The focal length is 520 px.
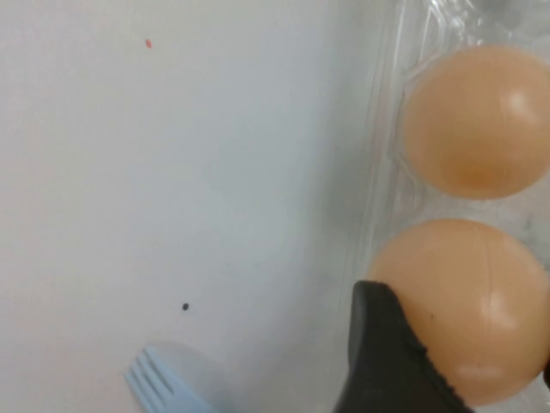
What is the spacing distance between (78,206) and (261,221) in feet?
0.272

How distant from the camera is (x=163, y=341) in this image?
227mm

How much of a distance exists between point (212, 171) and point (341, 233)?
0.058 m

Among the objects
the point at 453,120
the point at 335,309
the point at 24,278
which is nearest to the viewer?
the point at 453,120

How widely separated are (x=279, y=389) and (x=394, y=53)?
0.140 meters

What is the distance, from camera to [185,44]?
0.213m

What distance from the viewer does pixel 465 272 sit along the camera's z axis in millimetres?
120

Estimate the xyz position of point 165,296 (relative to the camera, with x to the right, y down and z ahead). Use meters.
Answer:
(-0.048, 0.036, 0.225)

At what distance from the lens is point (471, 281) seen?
0.390 feet

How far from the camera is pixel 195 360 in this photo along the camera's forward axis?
0.224m

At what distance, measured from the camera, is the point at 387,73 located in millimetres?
195

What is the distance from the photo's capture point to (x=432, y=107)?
14.3cm

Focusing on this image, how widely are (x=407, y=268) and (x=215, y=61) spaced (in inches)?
4.94

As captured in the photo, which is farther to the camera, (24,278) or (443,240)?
(24,278)

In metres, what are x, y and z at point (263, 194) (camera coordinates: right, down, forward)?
(-0.005, -0.007, 0.210)

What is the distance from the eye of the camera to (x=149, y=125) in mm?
219

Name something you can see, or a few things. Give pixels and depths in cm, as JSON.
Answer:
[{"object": "box", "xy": [387, 129], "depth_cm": 19.6}]

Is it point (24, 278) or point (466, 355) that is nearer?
point (466, 355)
